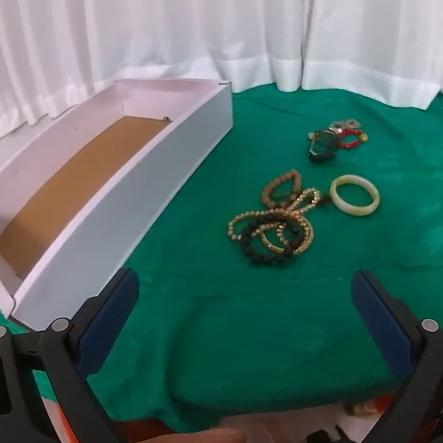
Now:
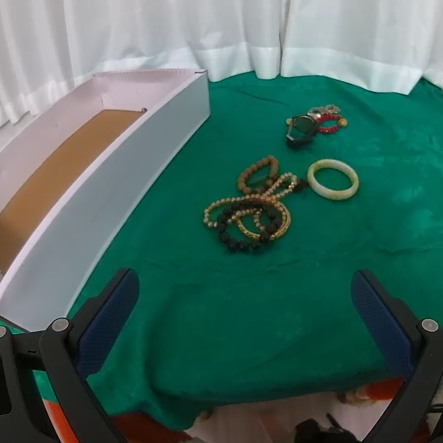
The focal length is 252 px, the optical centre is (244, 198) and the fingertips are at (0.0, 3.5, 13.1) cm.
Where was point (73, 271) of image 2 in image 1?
[94, 278]
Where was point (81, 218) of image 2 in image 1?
[105, 226]
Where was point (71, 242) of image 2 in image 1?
[94, 249]
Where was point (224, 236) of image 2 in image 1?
[248, 249]
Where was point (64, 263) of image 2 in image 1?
[86, 270]
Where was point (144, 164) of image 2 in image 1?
[168, 174]
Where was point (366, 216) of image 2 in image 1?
[386, 232]
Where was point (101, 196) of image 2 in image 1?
[125, 205]
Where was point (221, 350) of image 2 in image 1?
[242, 361]
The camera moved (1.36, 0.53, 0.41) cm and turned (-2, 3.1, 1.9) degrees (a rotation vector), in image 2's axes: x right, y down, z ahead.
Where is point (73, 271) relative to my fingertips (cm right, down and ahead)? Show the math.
Match in image 1: (94, 278)
Lens distortion: too large to triangulate
Depth by eye: about 22.5 cm
Right of the camera: about -19.1 cm
Down from the camera: about 8.2 cm
From the fingertips = (right, down, depth) - fingertips = (-19.1, 8.2, 22.5) - (0.0, 3.5, 13.1) = (-19.1, 4.7, 9.4) cm
Between the fingers? no
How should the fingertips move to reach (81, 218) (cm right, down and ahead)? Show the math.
Match in image 1: (105, 226)
Lens distortion: too large to triangulate
Depth by eye: about 22.7 cm
Right of the camera: about -17.4 cm
Down from the camera: about 2.2 cm
From the fingertips = (right, down, depth) - fingertips = (-17.4, 2.2, 22.7) - (0.0, 3.5, 13.1) = (-17.4, -1.3, 9.6) cm
Between the fingers? no
